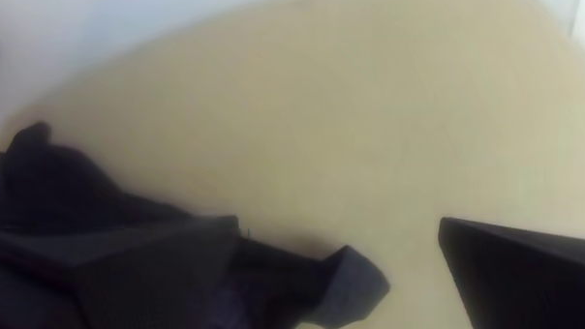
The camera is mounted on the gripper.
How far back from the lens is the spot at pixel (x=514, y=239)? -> 0.063 meters from the camera.
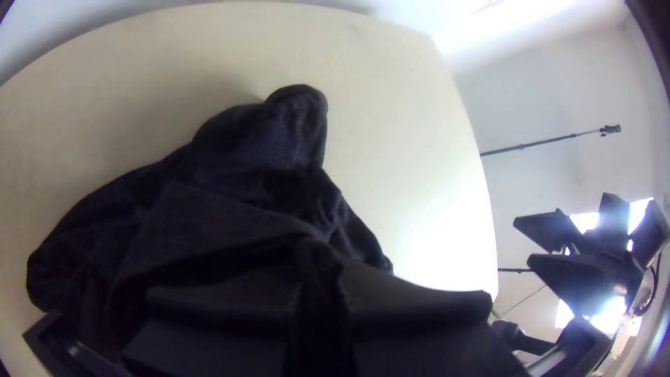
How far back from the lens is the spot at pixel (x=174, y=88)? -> 0.182 meters from the camera.
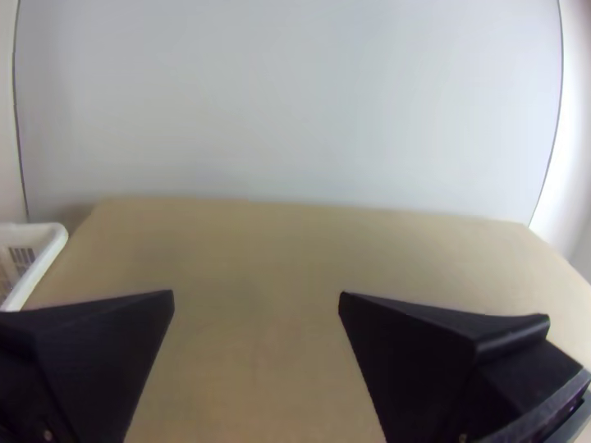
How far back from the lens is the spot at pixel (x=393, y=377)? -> 0.071 meters from the camera.
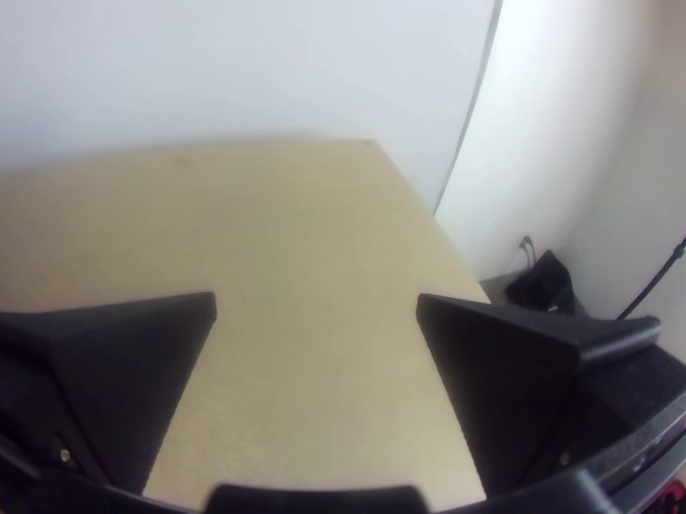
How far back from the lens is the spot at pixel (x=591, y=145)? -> 0.928 meters from the camera.
